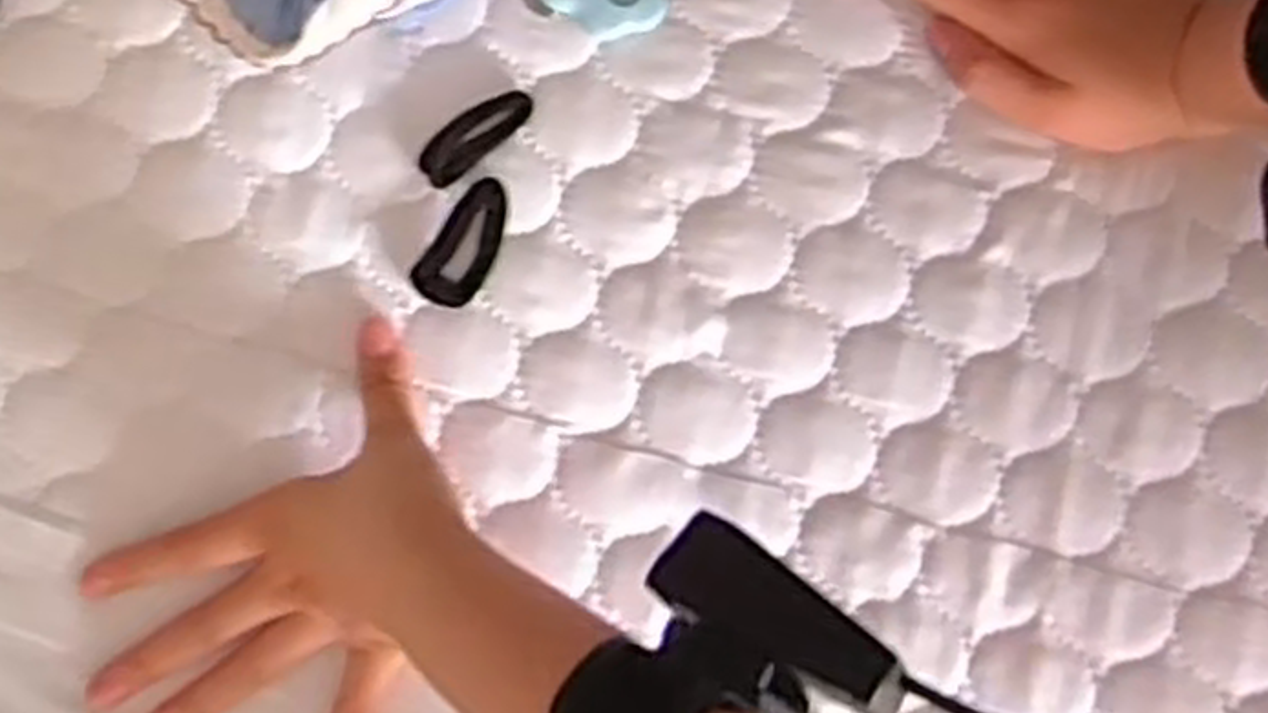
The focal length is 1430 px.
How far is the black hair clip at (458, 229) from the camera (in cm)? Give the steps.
Edge pixels: (505, 188), (427, 302)
True span ≈ 5.0 cm
Span in the image = √((505 - 427)² + (302 - 188)²) = 138 px
Distance from the camera = focal length · true span / span in the image = 1430 · 5.0 / 138 = 51.8 cm
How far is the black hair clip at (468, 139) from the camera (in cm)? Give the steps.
Edge pixels: (424, 176), (526, 92)
True span ≈ 4.9 cm
Span in the image = √((526 - 424)² + (176 - 92)²) = 132 px
Distance from the camera = focal length · true span / span in the image = 1430 · 4.9 / 132 = 53.1 cm
